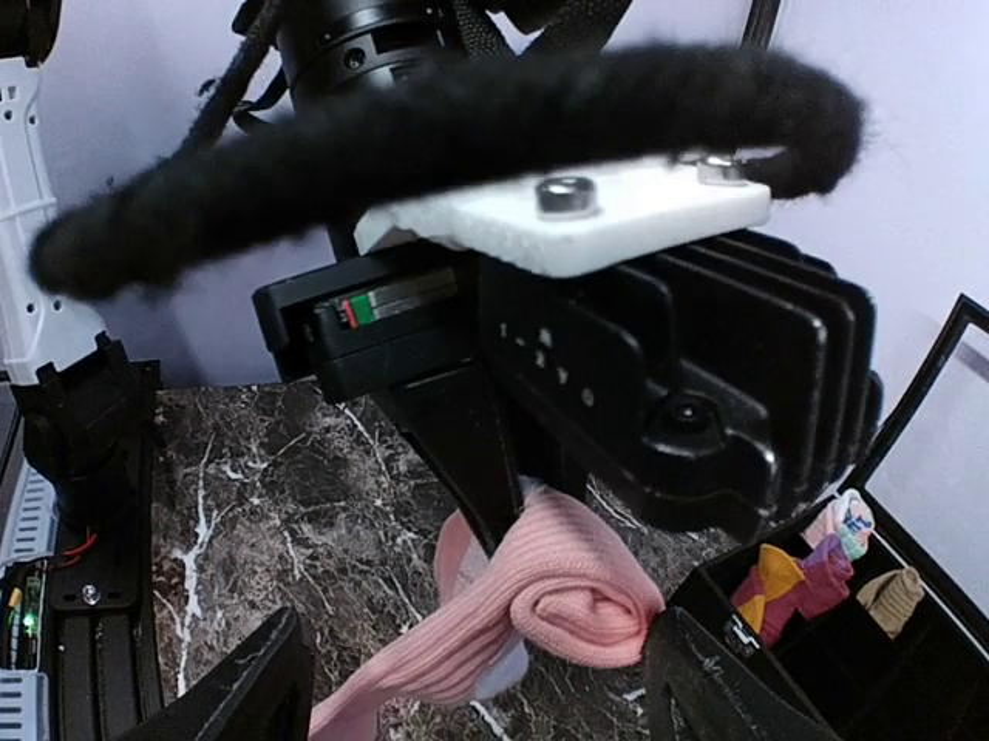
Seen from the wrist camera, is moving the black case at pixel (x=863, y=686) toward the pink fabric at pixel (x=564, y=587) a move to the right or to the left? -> Left.
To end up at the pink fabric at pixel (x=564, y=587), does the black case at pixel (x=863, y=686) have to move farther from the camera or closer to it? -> Closer.
